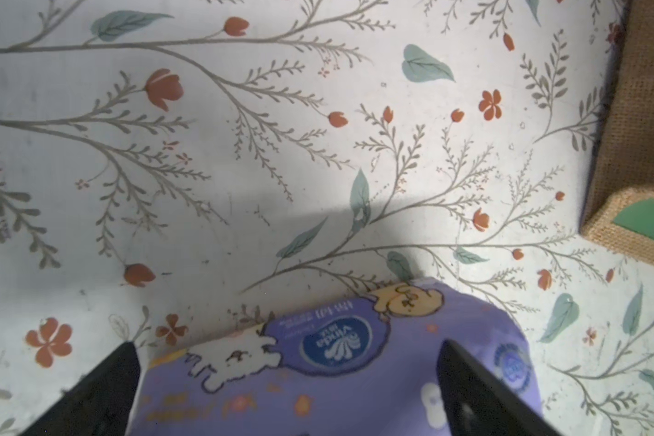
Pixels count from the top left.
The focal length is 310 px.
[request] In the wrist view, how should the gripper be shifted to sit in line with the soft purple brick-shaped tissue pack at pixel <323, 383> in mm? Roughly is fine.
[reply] right 11 mm, down 8 mm
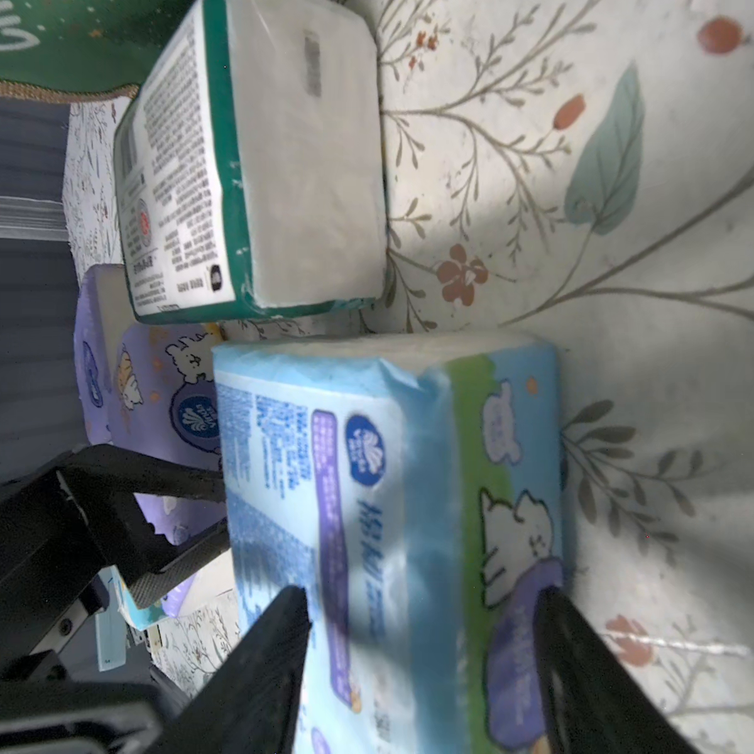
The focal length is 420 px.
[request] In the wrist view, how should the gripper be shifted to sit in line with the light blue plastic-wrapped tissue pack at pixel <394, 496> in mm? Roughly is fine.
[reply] left 6 mm, up 32 mm
